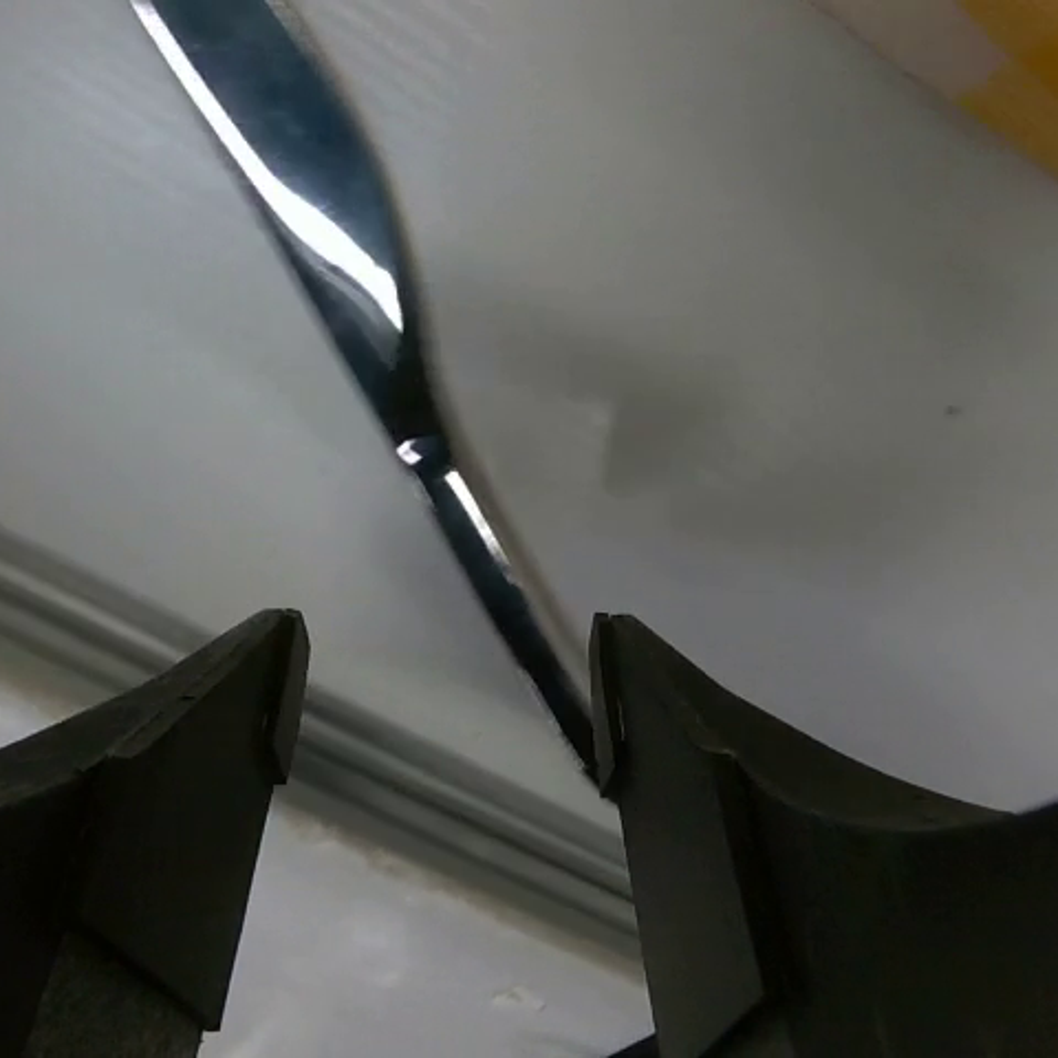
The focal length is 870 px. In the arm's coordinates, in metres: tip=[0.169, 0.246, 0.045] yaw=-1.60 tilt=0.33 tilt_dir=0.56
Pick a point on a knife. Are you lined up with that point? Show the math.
Knife: pixel (349, 265)
Going straight down, the gripper lands at: (481, 525)
Gap right in the image ≈ -0.023 m
Gap up in the image ≈ 0.052 m
Image right, in the arm's axes = (cos(yaw), sin(yaw)) = (cos(-1.60), sin(-1.60)) = (-0.029, -1.000)
Image up, in the arm's axes = (-sin(yaw), cos(yaw)) = (1.000, -0.029)
Move = gap right × image right + gap up × image up = -0.023 × (-0.029, -1.000) + 0.052 × (1.000, -0.029) = (0.053, 0.021) m
New position = tip + move = (0.169, 0.246) + (0.053, 0.021) = (0.222, 0.267) m
Distance to move = √(0.053² + 0.021²) = 0.057 m
Lined up (within 0.02 m)? 0.057 ≥ 0.02, so no
